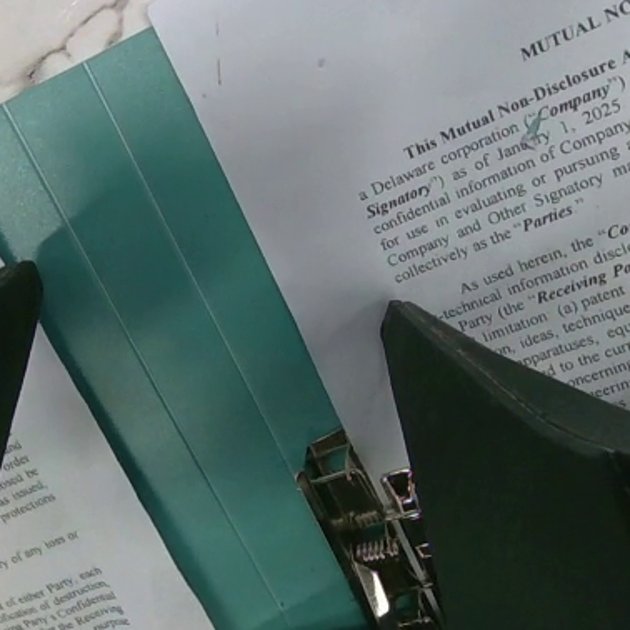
Q1. What forward advance puts the fingertips level with the thin teal-green folder located at 92,179?
A1. 2.5cm

Q2. how far sideways is the thin teal-green folder located at 92,179 from the tool tip
A2. left 2.5cm

